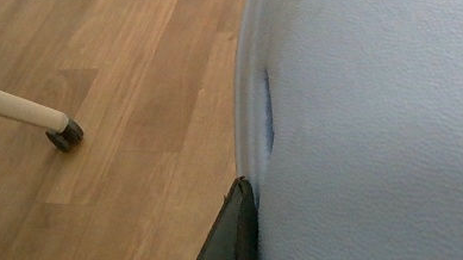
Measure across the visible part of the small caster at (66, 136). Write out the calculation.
Actual size ≈ 5.2 cm
Endpoints: (52, 144), (81, 129)
Size in the image = √((81 − 52)² + (144 − 129)²) = 33 px
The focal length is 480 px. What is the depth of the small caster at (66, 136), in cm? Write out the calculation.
Depth = focal length × actual size ÷ size in the image = 480 × 5.2 ÷ 33 = 75.6 cm
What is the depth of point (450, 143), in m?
0.065
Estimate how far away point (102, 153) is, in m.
0.786
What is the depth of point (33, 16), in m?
1.148
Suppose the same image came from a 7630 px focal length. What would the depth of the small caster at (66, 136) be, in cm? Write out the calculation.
Depth = focal length × actual size ÷ size in the image = 7630 × 5.2 ÷ 33 = 1202.3 cm
